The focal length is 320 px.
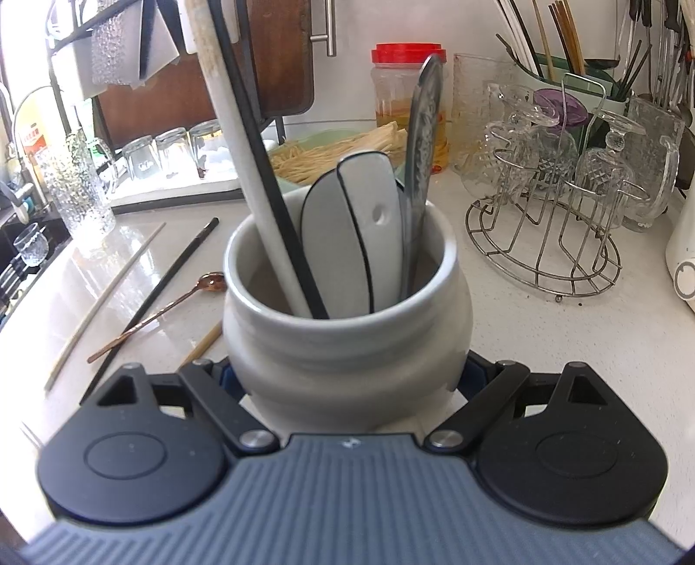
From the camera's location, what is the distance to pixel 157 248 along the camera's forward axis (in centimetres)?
32.0

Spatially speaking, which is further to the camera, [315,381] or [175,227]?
[175,227]

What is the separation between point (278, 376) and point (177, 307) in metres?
0.218

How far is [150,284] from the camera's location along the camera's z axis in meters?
0.274

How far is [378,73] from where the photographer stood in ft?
1.115

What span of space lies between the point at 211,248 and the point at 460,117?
0.337m

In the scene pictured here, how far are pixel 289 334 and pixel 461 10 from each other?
47.9cm

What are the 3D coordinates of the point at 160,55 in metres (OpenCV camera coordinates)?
(-0.232, -0.259, 0.271)

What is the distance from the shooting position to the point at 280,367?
77 mm

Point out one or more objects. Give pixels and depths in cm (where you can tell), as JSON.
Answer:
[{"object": "dark patterned handle", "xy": [423, 142]}, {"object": "wooden chopstick", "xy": [201, 343], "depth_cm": 21.7}, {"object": "white ceramic crock", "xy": [343, 347], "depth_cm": 7.1}, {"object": "pale chopstick", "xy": [104, 297], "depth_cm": 26.4}, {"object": "white stick", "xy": [243, 174]}, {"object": "black chopstick", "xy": [151, 297], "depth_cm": 26.0}]

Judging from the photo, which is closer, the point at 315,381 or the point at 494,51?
the point at 315,381

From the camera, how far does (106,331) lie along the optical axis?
230 mm

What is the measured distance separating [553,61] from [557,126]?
0.199 meters

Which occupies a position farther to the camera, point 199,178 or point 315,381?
point 199,178

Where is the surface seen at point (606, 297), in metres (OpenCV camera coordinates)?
(0.227, 0.024, 0.221)

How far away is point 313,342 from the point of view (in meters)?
0.071

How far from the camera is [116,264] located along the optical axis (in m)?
0.308

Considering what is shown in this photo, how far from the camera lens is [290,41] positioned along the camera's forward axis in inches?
12.96
